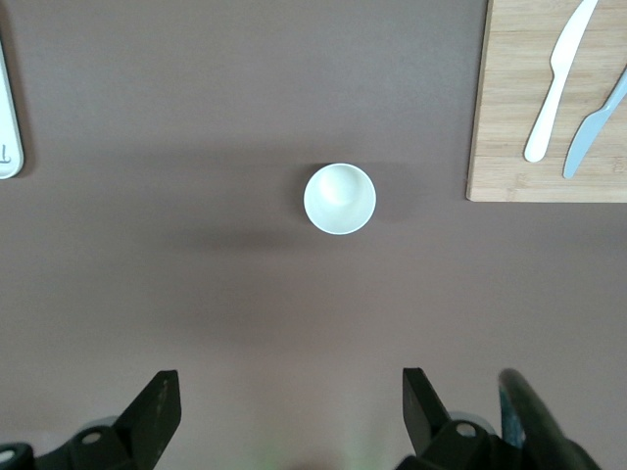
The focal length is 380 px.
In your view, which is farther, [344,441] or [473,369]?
[344,441]

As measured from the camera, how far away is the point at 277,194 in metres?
0.48

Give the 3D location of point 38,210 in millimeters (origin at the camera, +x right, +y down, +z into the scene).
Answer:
(-375, -36, 508)

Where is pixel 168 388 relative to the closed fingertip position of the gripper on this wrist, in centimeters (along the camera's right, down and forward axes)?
(-4.3, -0.4, -2.6)

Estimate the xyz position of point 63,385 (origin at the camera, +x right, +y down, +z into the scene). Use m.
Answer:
(-0.404, 0.238, 0.600)

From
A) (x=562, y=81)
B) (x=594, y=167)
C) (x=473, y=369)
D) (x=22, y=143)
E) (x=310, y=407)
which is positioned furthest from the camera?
(x=310, y=407)

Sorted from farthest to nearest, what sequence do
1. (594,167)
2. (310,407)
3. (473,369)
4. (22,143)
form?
1. (310,407)
2. (473,369)
3. (22,143)
4. (594,167)

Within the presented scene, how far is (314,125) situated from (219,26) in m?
0.15

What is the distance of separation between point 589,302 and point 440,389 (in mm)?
238

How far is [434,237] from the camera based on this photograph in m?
0.49

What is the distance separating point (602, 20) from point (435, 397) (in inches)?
18.39

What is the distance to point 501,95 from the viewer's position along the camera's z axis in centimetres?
42.1

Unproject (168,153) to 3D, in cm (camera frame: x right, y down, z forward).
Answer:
(-18.5, -10.5, 47.5)

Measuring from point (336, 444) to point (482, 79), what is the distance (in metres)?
0.56

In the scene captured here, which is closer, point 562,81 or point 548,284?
point 562,81

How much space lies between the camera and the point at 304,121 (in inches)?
17.95

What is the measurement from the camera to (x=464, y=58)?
424 mm

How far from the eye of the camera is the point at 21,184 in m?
0.50

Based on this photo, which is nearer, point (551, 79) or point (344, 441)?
point (551, 79)

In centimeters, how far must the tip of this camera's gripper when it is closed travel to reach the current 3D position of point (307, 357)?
41.2

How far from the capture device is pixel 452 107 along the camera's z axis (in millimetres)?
441

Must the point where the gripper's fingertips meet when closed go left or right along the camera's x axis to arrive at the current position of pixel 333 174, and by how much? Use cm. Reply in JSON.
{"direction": "right", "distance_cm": 3.2}

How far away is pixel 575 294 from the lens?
50.5cm

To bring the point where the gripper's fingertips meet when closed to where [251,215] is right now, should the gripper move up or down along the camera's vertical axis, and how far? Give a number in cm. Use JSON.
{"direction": "up", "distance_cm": 8.7}

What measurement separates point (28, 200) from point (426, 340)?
579 millimetres

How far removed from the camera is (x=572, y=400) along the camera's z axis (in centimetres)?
55.8

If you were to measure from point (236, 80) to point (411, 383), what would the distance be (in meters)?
0.41
